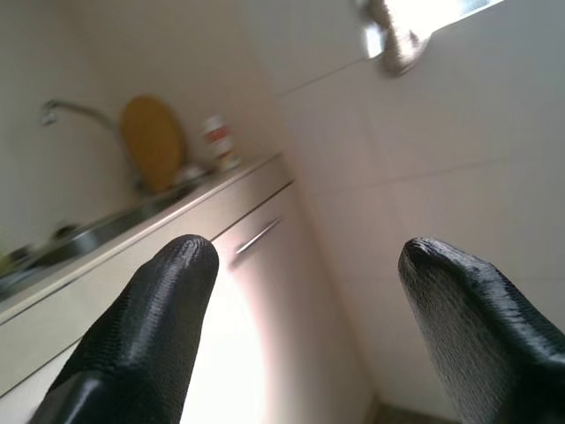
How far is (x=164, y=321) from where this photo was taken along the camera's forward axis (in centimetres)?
6.5

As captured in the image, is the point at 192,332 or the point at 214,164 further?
the point at 214,164

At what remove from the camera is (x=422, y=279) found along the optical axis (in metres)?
0.087

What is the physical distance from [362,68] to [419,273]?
71.3 centimetres

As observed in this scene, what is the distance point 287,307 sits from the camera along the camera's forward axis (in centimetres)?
86.2

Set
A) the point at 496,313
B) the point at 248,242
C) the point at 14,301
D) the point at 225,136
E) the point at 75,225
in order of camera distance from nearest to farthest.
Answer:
the point at 496,313 → the point at 14,301 → the point at 248,242 → the point at 225,136 → the point at 75,225

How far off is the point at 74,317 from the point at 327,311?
64.8cm

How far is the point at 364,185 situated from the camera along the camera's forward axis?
2.724ft

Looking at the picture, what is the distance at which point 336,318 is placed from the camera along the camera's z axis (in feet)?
3.345

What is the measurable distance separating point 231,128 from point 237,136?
0.027 meters

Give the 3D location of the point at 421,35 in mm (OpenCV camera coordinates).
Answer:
(237, -299, 607)

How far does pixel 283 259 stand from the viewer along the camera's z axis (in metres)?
0.868

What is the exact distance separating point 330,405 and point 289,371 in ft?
0.700

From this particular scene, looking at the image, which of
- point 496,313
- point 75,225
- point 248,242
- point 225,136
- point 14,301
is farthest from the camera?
point 75,225

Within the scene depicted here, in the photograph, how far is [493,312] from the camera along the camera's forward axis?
0.208ft

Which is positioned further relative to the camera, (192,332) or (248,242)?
(248,242)

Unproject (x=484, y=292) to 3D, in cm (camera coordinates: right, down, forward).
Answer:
(3.8, 1.6, 6.7)

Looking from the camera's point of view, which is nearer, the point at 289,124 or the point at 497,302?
the point at 497,302

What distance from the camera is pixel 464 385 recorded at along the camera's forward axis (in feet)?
0.235

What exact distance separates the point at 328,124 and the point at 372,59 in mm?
170

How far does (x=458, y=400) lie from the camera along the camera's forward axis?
0.075 metres

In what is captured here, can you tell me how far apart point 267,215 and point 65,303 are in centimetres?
44.8

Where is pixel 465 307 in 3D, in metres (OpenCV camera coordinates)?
(0.036, 0.019, 0.069)
